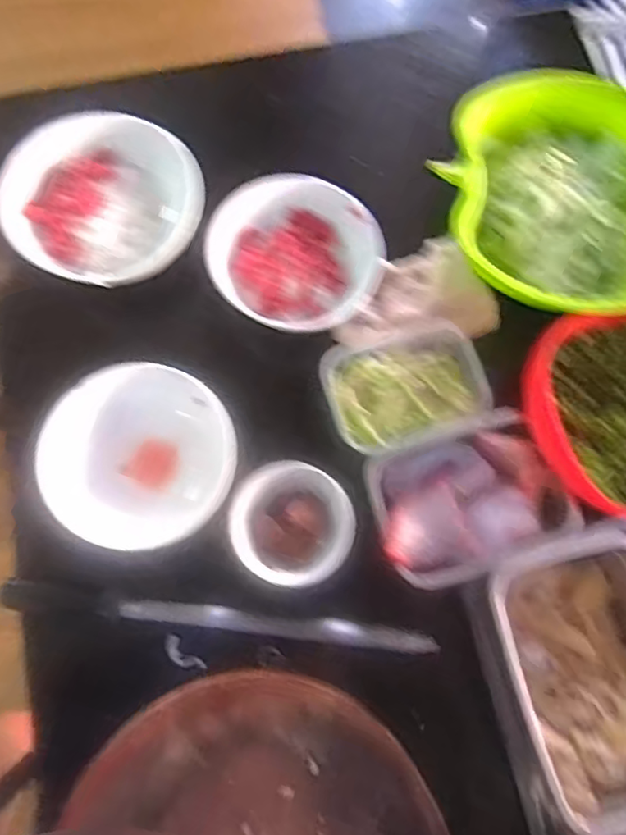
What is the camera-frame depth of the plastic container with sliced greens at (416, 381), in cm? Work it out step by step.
Edges: (328, 408), (479, 358)
Real size across the view: about 16.2 cm
Size in pixels = sqrt((479 - 328)^2 + (408 - 358)^2) = 159 px
Focal length: about 610 px
Depth = focal length * real size / size in pixels = 610 * 16.2 / 159 = 62.2 cm
